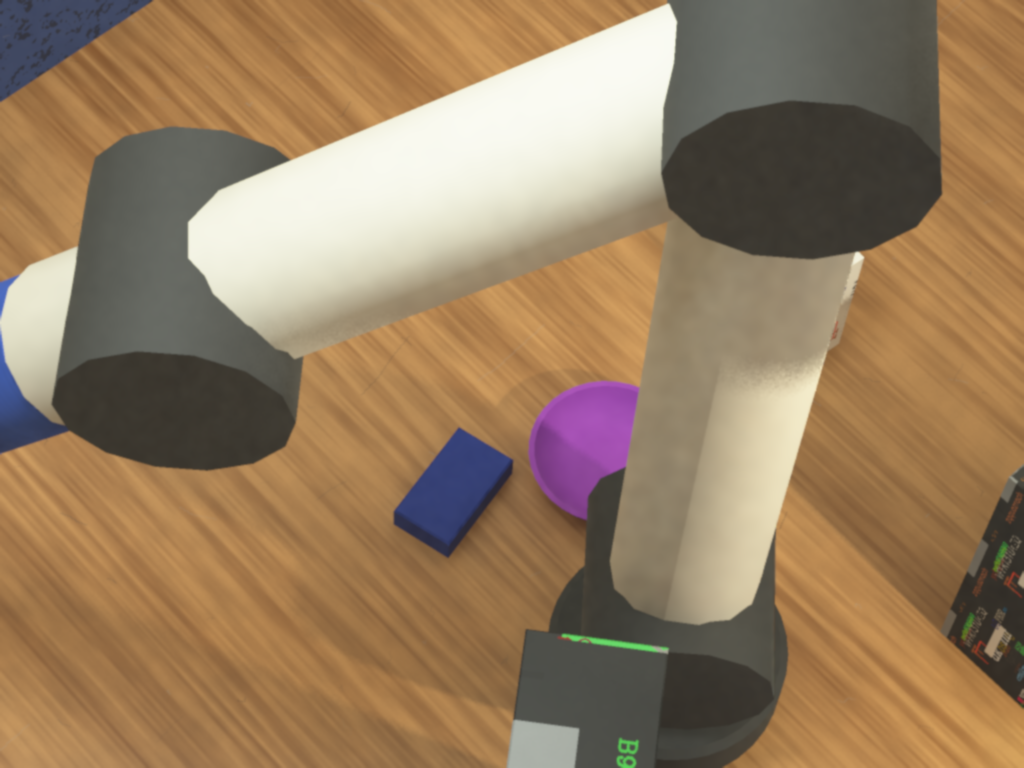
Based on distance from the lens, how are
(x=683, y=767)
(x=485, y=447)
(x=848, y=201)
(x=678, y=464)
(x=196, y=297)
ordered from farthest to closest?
(x=485, y=447)
(x=683, y=767)
(x=678, y=464)
(x=196, y=297)
(x=848, y=201)

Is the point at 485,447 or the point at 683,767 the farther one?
the point at 485,447

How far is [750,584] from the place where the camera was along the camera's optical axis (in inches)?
45.97

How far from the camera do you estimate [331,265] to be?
92.3 cm

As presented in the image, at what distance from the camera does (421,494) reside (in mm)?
1338

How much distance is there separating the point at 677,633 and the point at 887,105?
42.0 centimetres

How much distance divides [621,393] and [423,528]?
0.13 metres

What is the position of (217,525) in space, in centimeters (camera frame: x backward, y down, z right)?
(-134.4, 7.4, -15.3)

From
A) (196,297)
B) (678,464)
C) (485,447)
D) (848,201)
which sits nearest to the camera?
(848,201)

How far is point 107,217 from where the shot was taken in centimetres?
97.1

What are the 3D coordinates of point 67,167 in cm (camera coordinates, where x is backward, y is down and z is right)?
(-145.0, -12.2, -24.9)

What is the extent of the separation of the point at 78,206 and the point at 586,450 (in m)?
0.32

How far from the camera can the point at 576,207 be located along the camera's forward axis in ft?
2.89

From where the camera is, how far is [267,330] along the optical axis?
0.95 meters

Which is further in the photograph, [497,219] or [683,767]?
[683,767]

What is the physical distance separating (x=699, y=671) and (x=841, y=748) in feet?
0.47

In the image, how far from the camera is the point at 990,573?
1.25 m

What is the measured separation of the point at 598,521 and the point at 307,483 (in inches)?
7.75

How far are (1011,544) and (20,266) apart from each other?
0.56 meters

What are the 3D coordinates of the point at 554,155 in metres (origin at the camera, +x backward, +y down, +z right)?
(-0.874, -0.077, 0.014)

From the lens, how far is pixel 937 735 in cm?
130.1

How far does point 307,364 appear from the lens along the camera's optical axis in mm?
1393

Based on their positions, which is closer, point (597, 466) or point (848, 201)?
point (848, 201)
